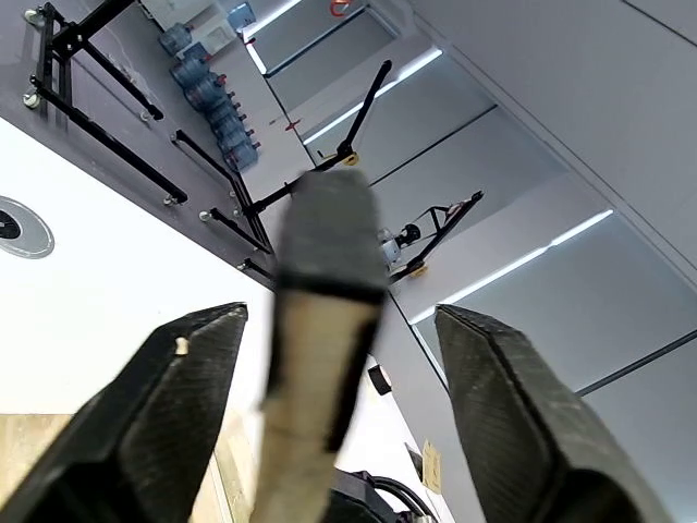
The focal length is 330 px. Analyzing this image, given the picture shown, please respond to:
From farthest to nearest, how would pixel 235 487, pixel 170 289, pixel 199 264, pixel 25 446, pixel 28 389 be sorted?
pixel 199 264, pixel 170 289, pixel 235 487, pixel 28 389, pixel 25 446

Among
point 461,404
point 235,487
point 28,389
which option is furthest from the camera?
point 235,487

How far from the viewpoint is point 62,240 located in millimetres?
304

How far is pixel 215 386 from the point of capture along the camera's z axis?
3.05 inches

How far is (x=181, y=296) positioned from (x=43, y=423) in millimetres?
248

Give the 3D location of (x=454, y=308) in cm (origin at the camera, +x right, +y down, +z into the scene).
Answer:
(2.9, 0.6, 9.1)

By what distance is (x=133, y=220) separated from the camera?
1.375ft

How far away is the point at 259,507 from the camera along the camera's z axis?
0.357 feet

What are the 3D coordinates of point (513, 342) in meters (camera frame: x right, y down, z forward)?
(0.036, 0.012, 0.071)

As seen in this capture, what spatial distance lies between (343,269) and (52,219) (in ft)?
1.179

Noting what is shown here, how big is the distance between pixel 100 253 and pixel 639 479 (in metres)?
0.420

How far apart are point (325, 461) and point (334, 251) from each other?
6.0 centimetres

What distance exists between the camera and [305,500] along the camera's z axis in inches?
4.12

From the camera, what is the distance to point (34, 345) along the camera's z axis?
233 mm

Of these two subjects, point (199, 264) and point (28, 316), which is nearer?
point (28, 316)

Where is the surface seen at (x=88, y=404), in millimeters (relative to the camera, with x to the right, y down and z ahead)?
(-43, 20, 55)

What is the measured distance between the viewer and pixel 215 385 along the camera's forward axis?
0.254 ft

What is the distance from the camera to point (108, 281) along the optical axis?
0.329 m

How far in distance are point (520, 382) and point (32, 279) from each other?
341 mm

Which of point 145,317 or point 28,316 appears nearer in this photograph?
point 28,316

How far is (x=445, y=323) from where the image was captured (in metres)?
0.093

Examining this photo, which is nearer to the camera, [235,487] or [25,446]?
[25,446]
